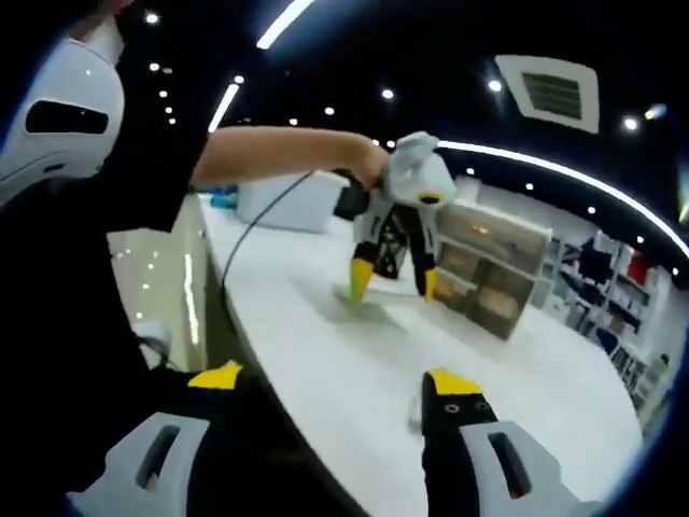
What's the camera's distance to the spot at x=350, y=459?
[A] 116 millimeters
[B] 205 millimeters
A
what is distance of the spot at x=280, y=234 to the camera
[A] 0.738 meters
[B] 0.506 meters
A
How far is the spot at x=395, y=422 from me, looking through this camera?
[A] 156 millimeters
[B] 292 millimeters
A
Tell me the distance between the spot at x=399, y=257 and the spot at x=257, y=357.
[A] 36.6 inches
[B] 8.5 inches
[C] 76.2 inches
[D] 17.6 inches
D
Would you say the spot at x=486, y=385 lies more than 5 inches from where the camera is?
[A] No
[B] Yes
B
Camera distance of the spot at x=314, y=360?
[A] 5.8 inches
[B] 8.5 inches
B
